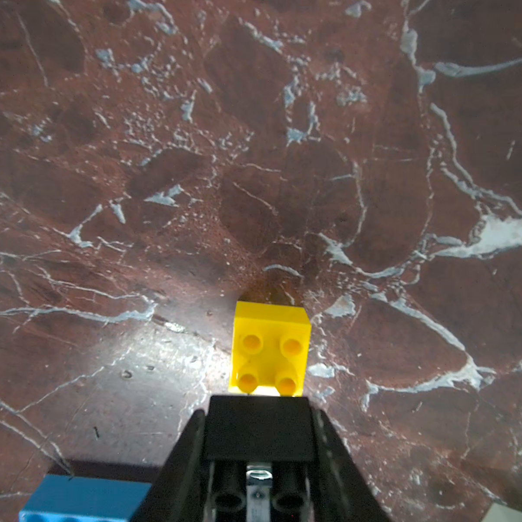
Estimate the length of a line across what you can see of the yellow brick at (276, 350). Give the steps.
True size ≈ 3.1 cm
Opposite edges: (232, 346), (307, 353)
Apparent size = √((307 - 232)² + (353 - 346)²) = 75 px
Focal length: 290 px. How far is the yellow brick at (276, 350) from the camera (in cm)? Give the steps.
Distance from the camera = focal length · true size / apparent size = 290 · 3.1 / 75 = 12.0 cm
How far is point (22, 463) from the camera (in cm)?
15.4
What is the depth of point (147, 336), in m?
0.14
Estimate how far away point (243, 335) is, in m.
0.12
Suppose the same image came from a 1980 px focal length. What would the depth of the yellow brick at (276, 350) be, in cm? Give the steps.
Distance from the camera = focal length · true size / apparent size = 1980 · 3.1 / 75 = 81.8 cm
